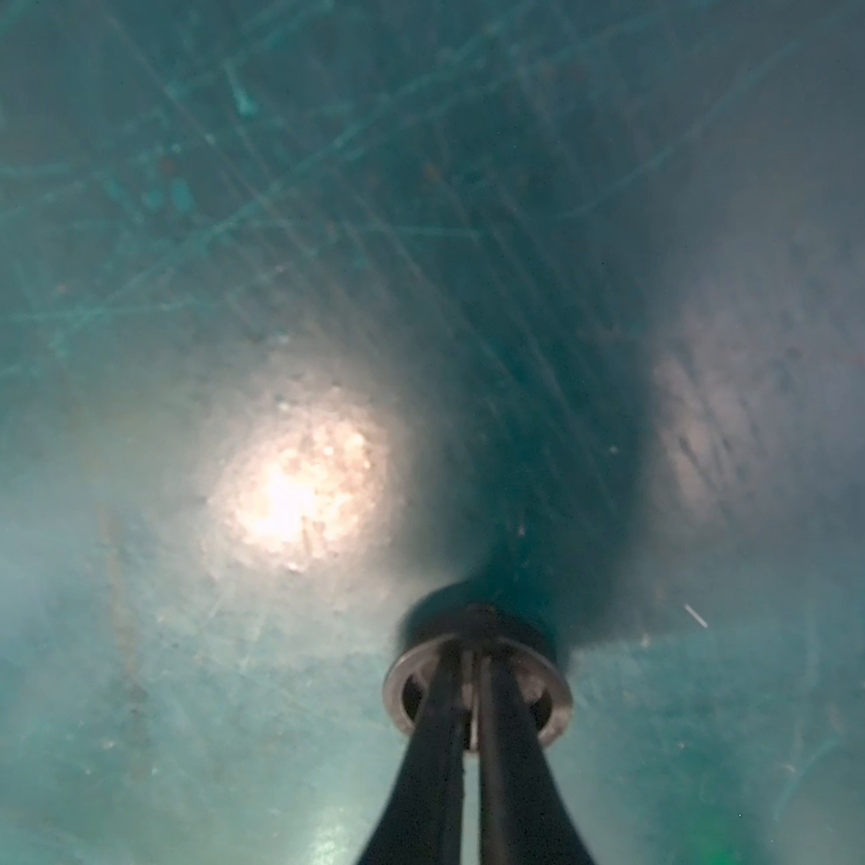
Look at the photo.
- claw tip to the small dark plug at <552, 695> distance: 18 mm
